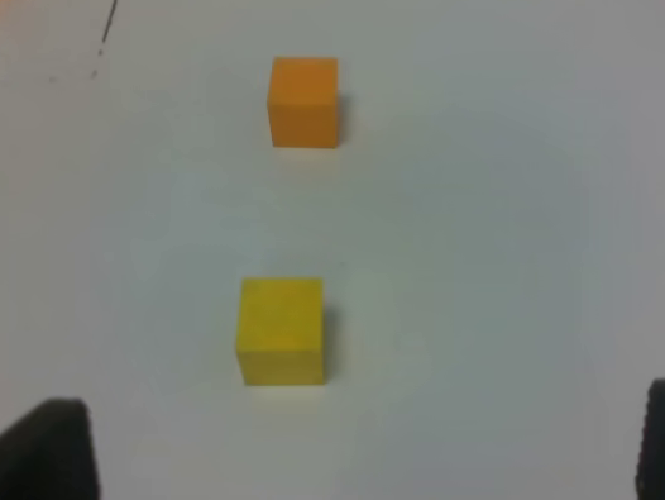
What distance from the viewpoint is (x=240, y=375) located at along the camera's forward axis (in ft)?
1.24

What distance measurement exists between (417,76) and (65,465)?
1.429 ft

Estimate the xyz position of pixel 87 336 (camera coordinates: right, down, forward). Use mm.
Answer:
(-122, 43, 388)

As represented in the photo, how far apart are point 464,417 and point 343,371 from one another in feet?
0.20

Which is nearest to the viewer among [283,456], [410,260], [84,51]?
[283,456]

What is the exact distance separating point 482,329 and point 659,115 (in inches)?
8.10

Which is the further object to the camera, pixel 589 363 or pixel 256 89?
pixel 256 89

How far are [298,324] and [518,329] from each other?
0.390ft

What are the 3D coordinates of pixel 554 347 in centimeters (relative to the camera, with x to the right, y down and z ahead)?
(11.2, 4.9, 39.1)

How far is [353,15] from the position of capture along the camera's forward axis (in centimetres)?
54.3

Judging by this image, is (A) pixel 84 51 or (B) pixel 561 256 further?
(A) pixel 84 51

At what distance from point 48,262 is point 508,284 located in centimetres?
24.5

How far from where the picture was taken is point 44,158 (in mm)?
456

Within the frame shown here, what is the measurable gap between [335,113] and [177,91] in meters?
0.12

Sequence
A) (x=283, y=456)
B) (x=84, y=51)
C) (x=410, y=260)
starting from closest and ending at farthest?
(x=283, y=456)
(x=410, y=260)
(x=84, y=51)

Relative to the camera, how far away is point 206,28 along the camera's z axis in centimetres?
53.0

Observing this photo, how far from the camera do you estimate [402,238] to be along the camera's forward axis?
1.408 ft

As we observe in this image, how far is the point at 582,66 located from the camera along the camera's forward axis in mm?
518

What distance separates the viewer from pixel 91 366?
1.240 feet

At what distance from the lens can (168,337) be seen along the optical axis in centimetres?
38.9

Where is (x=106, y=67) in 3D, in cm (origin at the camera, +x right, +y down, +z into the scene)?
(-14.7, -11.9, 50.4)

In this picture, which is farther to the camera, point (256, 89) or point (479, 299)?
point (256, 89)

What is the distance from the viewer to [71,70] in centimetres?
50.1
